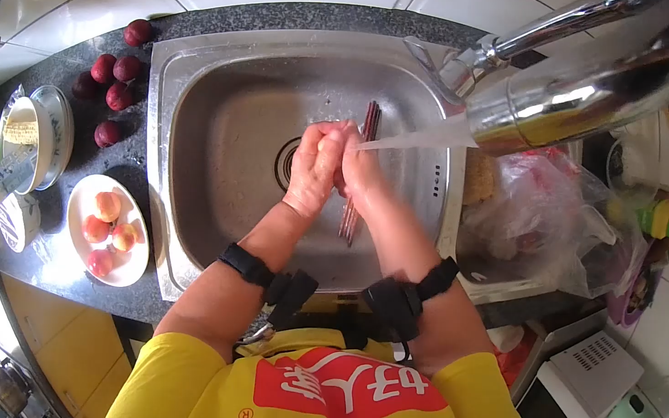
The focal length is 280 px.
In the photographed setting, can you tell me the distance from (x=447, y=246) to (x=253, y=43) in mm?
384

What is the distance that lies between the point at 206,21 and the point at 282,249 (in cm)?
32.5

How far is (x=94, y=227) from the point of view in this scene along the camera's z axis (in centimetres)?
29.6

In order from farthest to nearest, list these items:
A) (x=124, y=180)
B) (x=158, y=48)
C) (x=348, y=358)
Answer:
(x=124, y=180)
(x=158, y=48)
(x=348, y=358)

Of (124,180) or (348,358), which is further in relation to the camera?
(124,180)

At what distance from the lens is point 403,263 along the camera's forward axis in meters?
0.287

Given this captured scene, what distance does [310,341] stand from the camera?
33.2 cm

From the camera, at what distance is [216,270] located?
0.280 meters

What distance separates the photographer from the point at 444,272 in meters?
0.279

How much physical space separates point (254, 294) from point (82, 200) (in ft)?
1.034

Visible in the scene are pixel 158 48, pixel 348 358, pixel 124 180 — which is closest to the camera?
pixel 348 358

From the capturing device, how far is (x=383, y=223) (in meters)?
0.302

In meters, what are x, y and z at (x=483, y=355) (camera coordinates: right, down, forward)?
(0.153, 0.144, 0.225)

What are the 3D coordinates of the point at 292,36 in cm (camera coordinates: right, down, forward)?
(-4.8, -22.1, 30.8)

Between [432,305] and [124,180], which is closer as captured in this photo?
[432,305]

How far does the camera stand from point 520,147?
1.387 ft

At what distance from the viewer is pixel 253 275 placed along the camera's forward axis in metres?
0.288

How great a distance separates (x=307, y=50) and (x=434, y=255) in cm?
28.7

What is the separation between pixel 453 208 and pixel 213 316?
0.334 m

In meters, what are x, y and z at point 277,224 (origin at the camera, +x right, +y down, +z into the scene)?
(-0.066, 0.018, 0.322)

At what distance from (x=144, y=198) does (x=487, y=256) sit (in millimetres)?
615

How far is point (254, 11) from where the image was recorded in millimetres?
297
